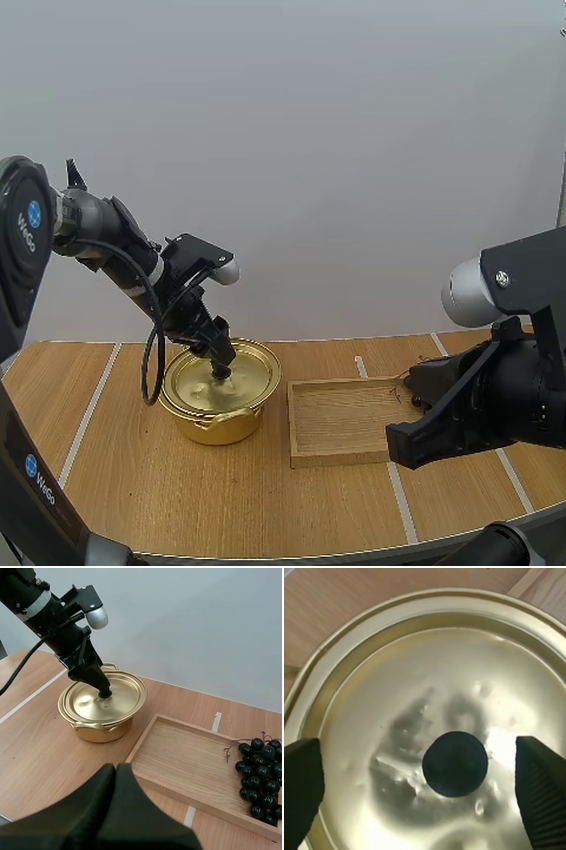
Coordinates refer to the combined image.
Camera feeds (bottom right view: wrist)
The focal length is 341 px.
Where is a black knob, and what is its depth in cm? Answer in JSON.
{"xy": [456, 763], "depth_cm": 14.7}
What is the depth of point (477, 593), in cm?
17.2
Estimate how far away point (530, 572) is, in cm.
24.0
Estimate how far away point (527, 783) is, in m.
0.105
